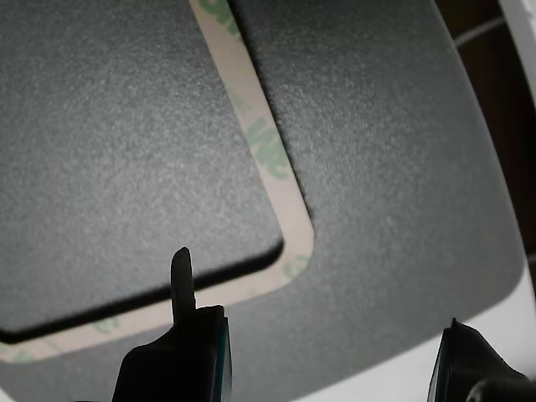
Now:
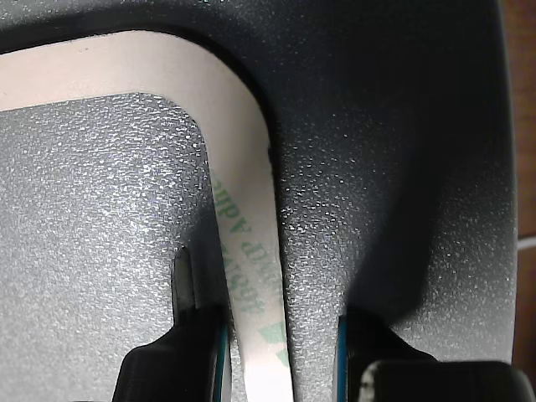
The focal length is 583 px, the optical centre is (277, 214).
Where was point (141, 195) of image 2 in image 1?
out of view
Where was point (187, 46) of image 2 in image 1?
out of view
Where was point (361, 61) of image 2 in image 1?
out of view
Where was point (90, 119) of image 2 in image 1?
out of view
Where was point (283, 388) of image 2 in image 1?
out of view
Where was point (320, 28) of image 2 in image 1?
out of view
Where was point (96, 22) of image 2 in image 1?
out of view
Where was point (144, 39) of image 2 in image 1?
out of view
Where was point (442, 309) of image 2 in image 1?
out of view
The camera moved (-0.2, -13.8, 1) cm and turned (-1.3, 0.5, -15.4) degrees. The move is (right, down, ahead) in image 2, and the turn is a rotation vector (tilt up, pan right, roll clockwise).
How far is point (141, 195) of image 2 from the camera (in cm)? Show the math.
Match in image 1: out of view, so can't triangulate
Estimated depth: about 10.8 cm
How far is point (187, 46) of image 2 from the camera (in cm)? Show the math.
Match in image 1: out of view, so can't triangulate
Estimated depth: about 9.0 cm
